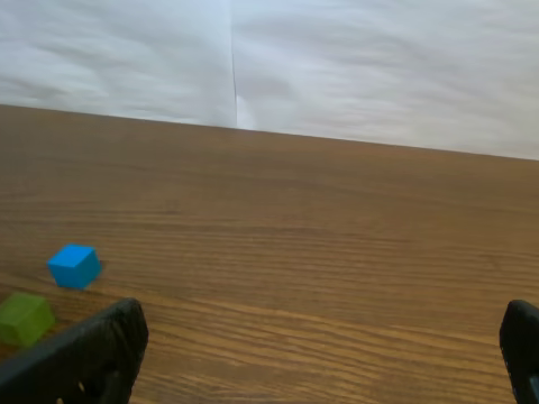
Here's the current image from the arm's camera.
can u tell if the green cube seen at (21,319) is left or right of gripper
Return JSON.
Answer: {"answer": "left"}
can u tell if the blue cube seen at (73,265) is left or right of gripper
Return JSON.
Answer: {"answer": "left"}
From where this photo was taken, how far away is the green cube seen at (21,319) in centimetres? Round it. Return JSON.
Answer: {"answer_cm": 26}
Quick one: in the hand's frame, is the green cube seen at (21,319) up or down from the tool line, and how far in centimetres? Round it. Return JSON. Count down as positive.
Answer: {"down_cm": 12}
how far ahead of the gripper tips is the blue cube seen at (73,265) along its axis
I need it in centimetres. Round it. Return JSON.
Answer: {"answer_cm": 17}
